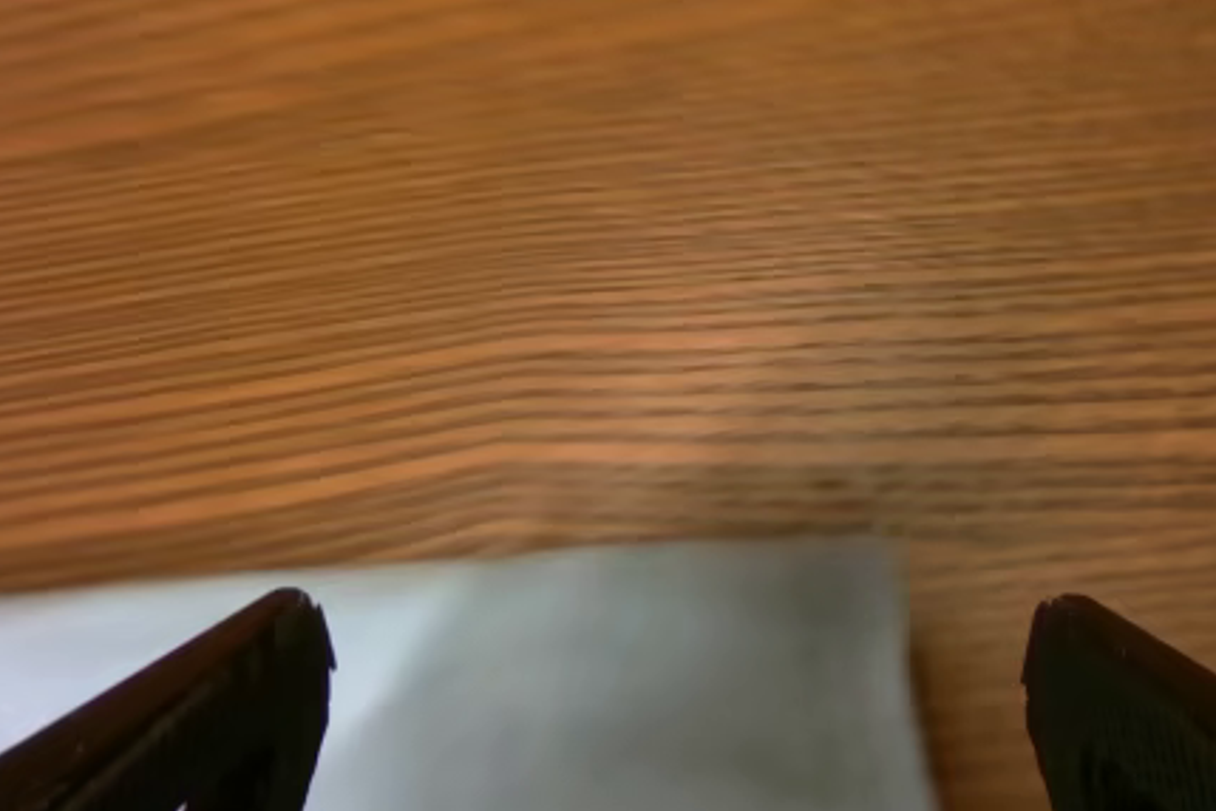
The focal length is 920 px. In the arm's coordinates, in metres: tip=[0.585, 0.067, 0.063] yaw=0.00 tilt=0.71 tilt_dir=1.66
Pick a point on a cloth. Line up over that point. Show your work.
Cloth: pixel (656, 681)
Spot straight below the gripper: (703, 615)
Error right in the image ≈ -0.008 m
Error up in the image ≈ -0.011 m
Image right, in the arm's axes = (cos(yaw), sin(yaw)) = (cos(0.00), sin(0.00)) = (1.000, 0.000)
Image up, in the arm's axes = (-sin(yaw), cos(yaw)) = (0.000, 1.000)
Move = error right · image right + error up · image up = -0.008 · (1.000, 0.000) + (-0.011) · (0.000, 1.000) = (-0.008, -0.011) m
New position = tip + move = (0.585, 0.067) + (-0.008, -0.011) = (0.577, 0.056) m
Length of the move = √((-0.008)² + (-0.011)²) = 0.014 m
Lined up before moving (within 0.02 m)? 0.014 < 0.02, so yes
